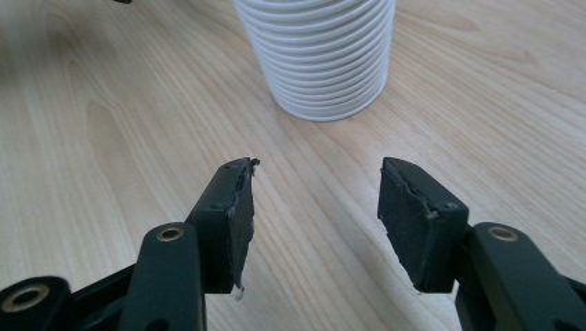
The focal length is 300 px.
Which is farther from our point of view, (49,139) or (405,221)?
(49,139)

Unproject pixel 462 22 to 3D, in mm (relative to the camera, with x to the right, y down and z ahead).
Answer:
(104, -87, 181)

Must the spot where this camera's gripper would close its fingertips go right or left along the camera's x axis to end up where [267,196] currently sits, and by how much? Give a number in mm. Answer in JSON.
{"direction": "left", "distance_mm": 22}

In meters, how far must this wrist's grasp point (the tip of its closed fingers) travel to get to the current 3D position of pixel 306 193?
0.045

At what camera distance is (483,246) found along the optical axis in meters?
0.064

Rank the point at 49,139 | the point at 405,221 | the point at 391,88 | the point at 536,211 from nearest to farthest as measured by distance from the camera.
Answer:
the point at 405,221 → the point at 536,211 → the point at 391,88 → the point at 49,139

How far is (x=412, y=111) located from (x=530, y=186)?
6.4 cm

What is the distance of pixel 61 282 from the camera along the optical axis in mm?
58

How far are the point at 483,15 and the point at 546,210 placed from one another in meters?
0.121

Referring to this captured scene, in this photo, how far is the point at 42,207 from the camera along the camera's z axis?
0.192 metres

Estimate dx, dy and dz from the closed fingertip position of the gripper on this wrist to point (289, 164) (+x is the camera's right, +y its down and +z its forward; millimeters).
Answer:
(-10, -9, 54)

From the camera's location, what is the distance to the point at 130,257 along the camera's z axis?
6.44 inches

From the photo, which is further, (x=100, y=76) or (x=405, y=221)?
(x=100, y=76)

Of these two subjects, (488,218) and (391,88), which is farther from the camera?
(391,88)

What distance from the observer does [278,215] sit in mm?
155

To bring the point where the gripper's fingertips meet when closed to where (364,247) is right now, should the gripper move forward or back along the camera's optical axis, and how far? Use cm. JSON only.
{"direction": "forward", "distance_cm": 2.8}

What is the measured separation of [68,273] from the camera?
6.60 inches

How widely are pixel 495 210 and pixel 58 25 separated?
371 millimetres

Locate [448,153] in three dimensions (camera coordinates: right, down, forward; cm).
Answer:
(7.8, -0.6, 14.9)

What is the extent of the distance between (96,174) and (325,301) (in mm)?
164

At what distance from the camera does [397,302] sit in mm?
128

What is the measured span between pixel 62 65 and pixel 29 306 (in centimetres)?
26.8

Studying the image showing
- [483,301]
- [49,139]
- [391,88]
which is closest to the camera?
[483,301]

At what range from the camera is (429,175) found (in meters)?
0.088

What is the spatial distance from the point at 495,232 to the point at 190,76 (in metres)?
0.202

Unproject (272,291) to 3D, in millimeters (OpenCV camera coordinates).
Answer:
(-9, 59, 140)

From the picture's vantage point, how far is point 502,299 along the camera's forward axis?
54 mm
